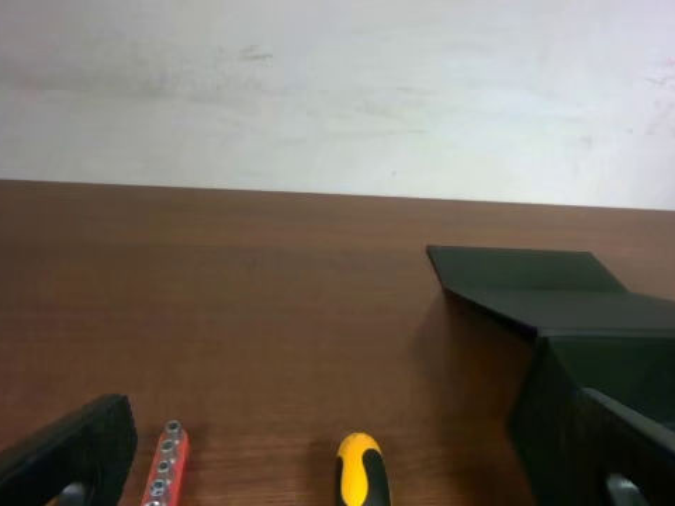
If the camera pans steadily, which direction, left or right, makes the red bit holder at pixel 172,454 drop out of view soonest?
Right
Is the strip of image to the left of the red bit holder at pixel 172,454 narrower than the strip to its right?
Yes
